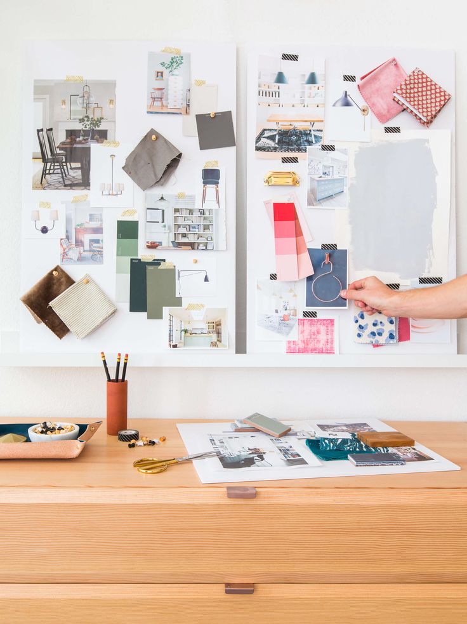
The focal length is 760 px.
Q1. From the camera's point of view, is the gold scissors located at <165, 463> or the brown velvet fabric swatch located at <45, 298> farther away? Reply in plain English.
A1. The brown velvet fabric swatch is more distant.

Q2. How far from the gray paint swatch located at <393, 208> is the gold scissors located at <165, 463>? Reply in plain English.
A2. About 0.83 m.

Q3. Could you estimate how far the photo of dining room located at <69, 131> is from the camera? Reply in plain English.
A3. Approximately 1.83 m.

Q4. So how far away from us is the gray paint swatch located at <393, 208> in this picture? Reply in plain English.
A4. It's roughly 1.85 m from the lens.

Q5. The cream striped fabric swatch located at <83, 306> closer than 4 m to the lens?
A5. Yes

Q6. Please tell me the depth of the spot at <142, 250> as seen from the camera. Reply in plain English.
A6. It's 1.84 m away.

Q7. Find the depth of the spot at <404, 385>. Reply in plain English.
A7. About 1.90 m.

